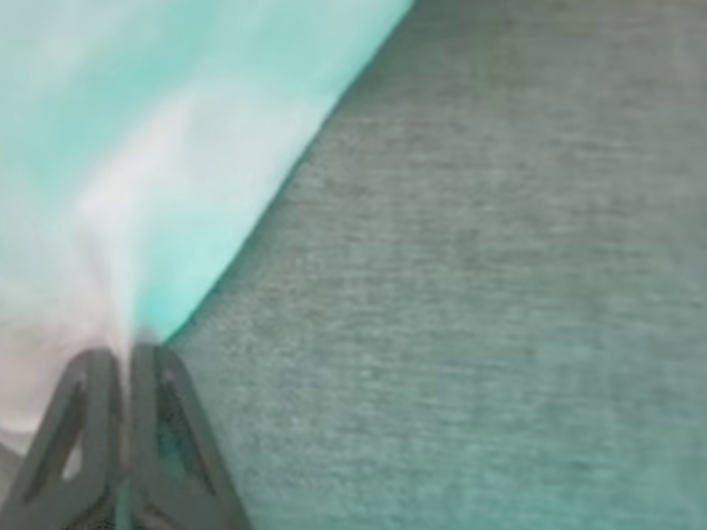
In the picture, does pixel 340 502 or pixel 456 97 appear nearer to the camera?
pixel 340 502

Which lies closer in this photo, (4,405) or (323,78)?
(4,405)

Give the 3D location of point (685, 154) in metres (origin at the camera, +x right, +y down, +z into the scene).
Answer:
(0.038, -0.013, 0.115)

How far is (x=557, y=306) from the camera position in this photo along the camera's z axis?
105 mm

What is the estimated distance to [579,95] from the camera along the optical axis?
0.116 m

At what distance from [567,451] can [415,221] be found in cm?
3.1

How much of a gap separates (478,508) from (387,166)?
0.042 metres

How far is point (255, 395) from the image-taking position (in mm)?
96

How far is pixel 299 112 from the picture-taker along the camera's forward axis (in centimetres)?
10.7

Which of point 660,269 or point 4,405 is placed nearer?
point 4,405

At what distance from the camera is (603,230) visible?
0.109 metres

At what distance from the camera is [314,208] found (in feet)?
0.347

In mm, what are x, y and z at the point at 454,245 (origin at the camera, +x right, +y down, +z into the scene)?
(11, -2, 106)

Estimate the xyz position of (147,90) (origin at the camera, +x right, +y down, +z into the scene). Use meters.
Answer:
(-0.024, -0.021, 0.099)

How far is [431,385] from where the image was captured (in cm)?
10.0

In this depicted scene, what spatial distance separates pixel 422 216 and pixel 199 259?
28 mm

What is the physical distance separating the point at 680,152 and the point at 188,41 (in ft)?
0.199

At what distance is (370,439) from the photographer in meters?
0.096

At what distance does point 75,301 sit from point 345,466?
0.117 ft

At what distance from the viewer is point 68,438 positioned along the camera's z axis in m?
0.079
